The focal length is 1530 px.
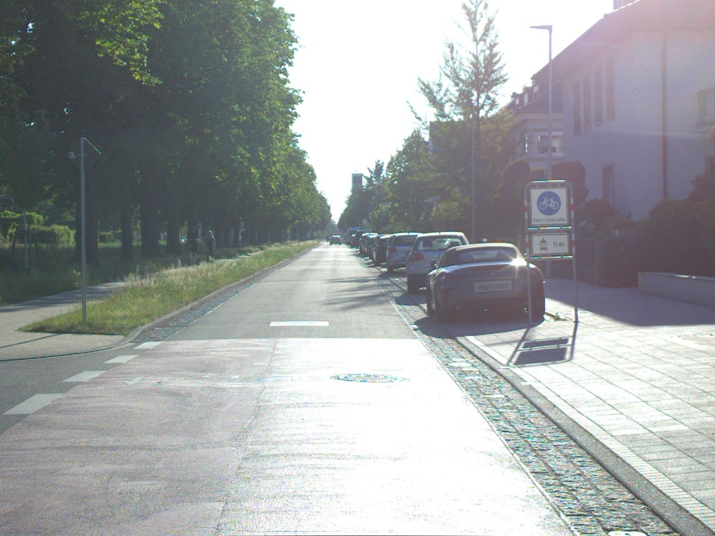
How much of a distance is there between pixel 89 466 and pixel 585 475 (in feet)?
10.8

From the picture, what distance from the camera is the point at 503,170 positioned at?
71087mm

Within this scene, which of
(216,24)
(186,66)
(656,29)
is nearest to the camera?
(656,29)

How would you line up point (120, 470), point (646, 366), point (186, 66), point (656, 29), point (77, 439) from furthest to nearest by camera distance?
point (186, 66) > point (656, 29) > point (646, 366) > point (77, 439) > point (120, 470)

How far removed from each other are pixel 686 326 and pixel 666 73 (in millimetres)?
26650

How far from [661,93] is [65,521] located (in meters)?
41.0

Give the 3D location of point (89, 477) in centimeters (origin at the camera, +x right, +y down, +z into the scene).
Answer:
(-171, 133, 978)

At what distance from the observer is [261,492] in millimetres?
8972

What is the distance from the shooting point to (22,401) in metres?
14.1

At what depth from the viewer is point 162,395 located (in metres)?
14.2

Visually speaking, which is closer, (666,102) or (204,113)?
(666,102)

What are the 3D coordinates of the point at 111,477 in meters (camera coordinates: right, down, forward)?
(-1.56, 1.32, 9.70)

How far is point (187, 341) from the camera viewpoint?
22.7 meters

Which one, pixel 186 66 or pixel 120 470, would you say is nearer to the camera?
pixel 120 470

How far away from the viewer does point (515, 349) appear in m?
20.0

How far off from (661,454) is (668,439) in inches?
24.3

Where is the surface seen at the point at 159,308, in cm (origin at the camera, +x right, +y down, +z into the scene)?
(-390, 79, 3013)

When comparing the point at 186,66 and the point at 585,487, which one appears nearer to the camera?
the point at 585,487

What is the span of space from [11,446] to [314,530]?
13.0 feet

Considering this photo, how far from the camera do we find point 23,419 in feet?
41.7

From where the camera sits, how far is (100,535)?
7896 millimetres

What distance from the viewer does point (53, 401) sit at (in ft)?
45.9

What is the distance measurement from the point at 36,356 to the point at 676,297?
14070mm
